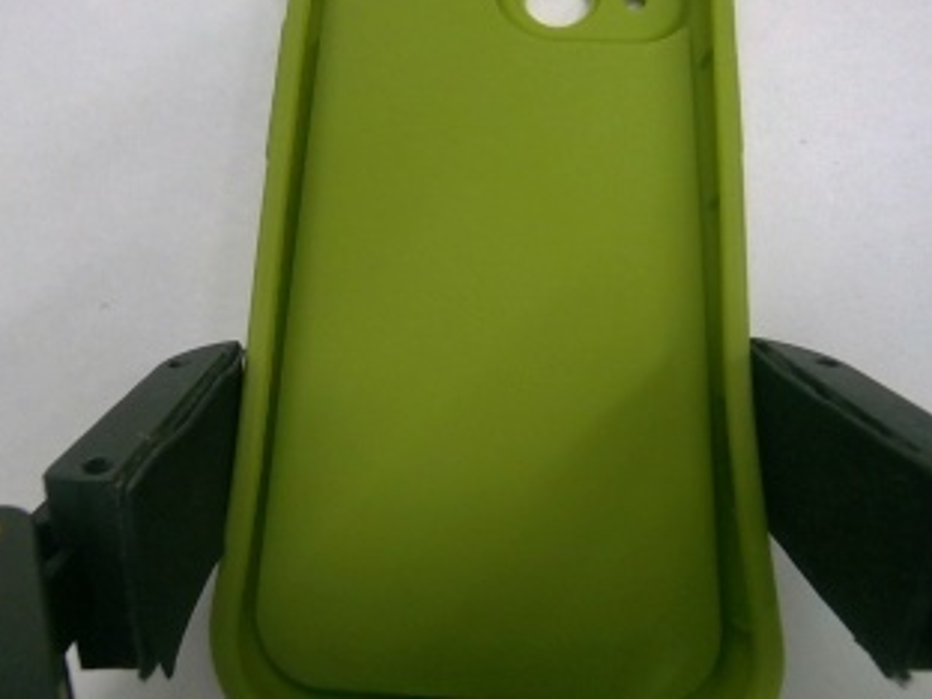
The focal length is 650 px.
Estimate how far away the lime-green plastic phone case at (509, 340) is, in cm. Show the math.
True size ≈ 6.8 cm
Edges: (249, 340), (745, 340)
Apparent size = 745 - 249 = 496 px
Distance from the camera = focal length × true size / apparent size = 650 × 6.8 / 496 = 8.9 cm
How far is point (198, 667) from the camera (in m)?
0.087
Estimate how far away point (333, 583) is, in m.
0.086
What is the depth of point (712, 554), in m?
0.086
